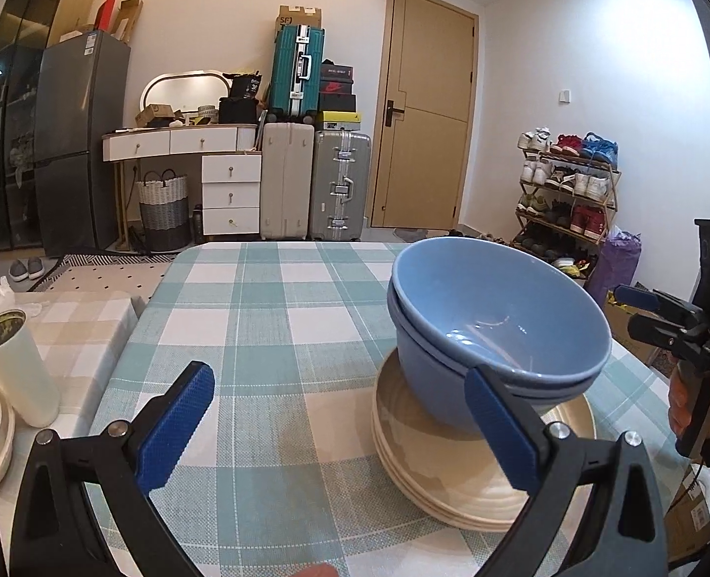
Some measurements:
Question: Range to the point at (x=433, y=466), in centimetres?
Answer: The distance between the lens and the point at (x=433, y=466) is 20.3 cm.

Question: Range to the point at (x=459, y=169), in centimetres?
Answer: The distance between the lens and the point at (x=459, y=169) is 283.6 cm.

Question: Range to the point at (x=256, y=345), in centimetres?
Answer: The distance between the lens and the point at (x=256, y=345) is 34.9 cm.

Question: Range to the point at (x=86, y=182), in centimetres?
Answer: The distance between the lens and the point at (x=86, y=182) is 130.5 cm.

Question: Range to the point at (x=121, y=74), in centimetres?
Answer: The distance between the lens and the point at (x=121, y=74) is 130.6 cm.

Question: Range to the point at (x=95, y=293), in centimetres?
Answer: The distance between the lens and the point at (x=95, y=293) is 52.8 cm.

